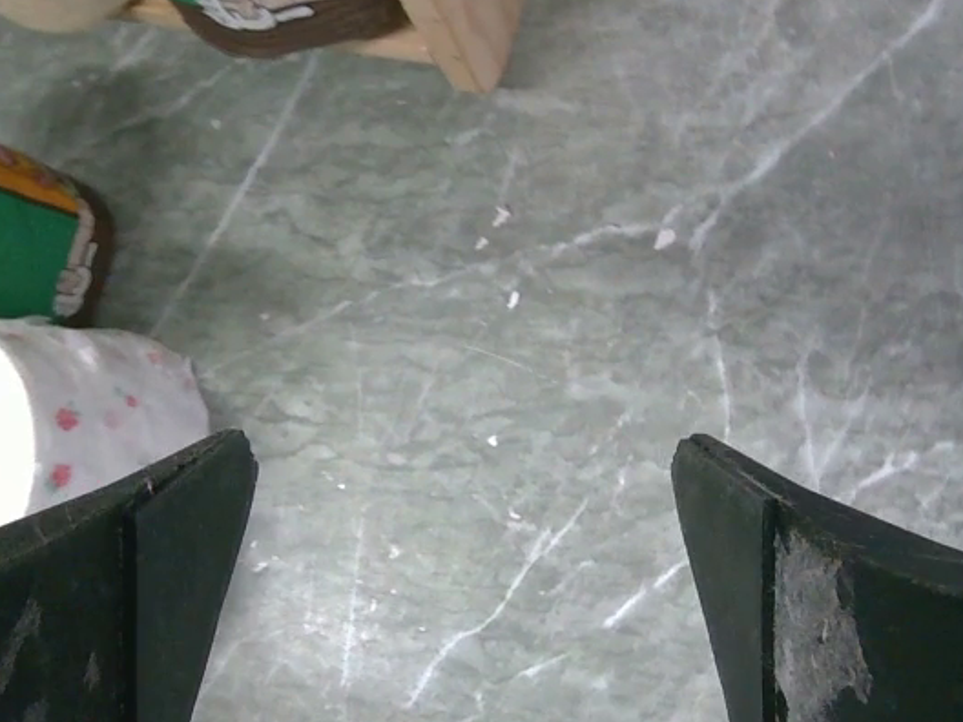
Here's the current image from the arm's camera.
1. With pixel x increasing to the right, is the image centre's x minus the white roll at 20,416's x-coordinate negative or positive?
positive
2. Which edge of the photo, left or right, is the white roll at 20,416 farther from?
right
